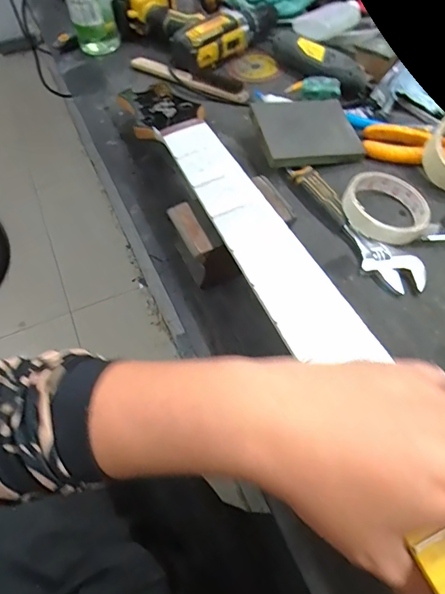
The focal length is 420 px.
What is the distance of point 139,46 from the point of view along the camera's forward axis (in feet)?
2.283

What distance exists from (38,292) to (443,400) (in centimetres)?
139.2

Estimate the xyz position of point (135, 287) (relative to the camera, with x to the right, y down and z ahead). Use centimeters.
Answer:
(-27.9, -3.1, 133.7)

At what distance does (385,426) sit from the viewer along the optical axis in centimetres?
21.0

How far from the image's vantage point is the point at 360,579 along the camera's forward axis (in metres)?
0.277

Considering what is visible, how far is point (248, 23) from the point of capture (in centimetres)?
62.3

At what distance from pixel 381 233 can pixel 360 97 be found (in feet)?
0.813

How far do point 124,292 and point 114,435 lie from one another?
1.135 metres

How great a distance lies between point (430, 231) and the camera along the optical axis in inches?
16.58

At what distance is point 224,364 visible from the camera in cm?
23.9

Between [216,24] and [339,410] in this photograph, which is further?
[216,24]

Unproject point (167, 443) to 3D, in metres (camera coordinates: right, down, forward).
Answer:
(-0.029, 0.077, 0.225)

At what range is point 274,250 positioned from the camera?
0.347m

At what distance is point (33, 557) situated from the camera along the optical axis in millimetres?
436

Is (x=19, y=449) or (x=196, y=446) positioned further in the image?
(x=19, y=449)

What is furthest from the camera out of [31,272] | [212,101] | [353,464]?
[31,272]

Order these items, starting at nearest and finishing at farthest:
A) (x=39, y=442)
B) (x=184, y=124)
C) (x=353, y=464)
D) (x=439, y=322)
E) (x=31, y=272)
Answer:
(x=353, y=464) < (x=39, y=442) < (x=439, y=322) < (x=184, y=124) < (x=31, y=272)

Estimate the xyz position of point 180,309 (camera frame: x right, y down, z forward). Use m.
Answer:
(-0.040, 0.012, 0.401)

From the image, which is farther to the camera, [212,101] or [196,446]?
[212,101]

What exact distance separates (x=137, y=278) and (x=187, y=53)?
0.848 metres

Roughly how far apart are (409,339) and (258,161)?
10.32 inches

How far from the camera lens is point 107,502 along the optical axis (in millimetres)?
533

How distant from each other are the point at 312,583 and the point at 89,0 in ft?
2.466
